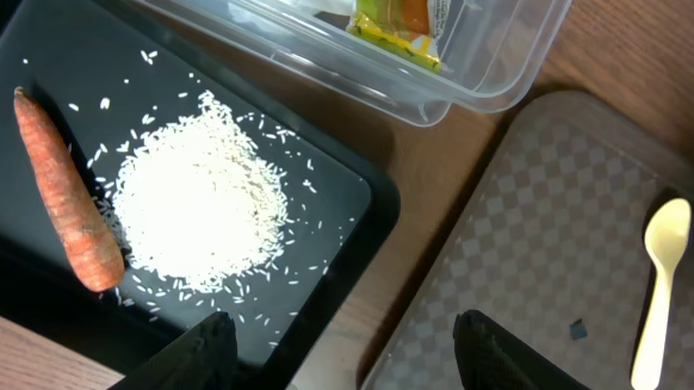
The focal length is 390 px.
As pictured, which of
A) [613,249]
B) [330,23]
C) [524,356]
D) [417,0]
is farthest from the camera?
[613,249]

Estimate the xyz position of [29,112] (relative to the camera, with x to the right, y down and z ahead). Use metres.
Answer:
(-0.188, -0.049, 0.224)

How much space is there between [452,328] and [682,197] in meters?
0.209

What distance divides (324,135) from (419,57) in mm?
78

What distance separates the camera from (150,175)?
251mm

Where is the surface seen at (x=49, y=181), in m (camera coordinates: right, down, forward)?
(-0.177, -0.008, 0.226)

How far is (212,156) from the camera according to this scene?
0.254m

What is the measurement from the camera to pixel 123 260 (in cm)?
25.5

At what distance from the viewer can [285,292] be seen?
27.4 centimetres

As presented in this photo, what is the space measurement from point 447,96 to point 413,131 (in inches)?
4.00

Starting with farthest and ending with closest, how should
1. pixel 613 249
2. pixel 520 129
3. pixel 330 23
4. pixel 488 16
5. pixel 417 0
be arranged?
pixel 613 249 → pixel 520 129 → pixel 488 16 → pixel 330 23 → pixel 417 0

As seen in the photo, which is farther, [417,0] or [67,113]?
[67,113]

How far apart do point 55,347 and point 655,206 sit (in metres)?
0.455

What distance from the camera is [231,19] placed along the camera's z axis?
23.4 centimetres

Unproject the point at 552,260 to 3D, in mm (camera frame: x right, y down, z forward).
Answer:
(158, 50, 297)

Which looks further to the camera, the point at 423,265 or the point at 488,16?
the point at 423,265

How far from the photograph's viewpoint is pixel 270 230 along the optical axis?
266 millimetres

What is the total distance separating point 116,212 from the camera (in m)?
0.251

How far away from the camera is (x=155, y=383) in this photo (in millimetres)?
60

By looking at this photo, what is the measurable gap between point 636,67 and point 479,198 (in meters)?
0.153

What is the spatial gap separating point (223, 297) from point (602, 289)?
0.954 ft

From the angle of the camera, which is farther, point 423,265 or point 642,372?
point 642,372

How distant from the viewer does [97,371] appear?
0.887 feet
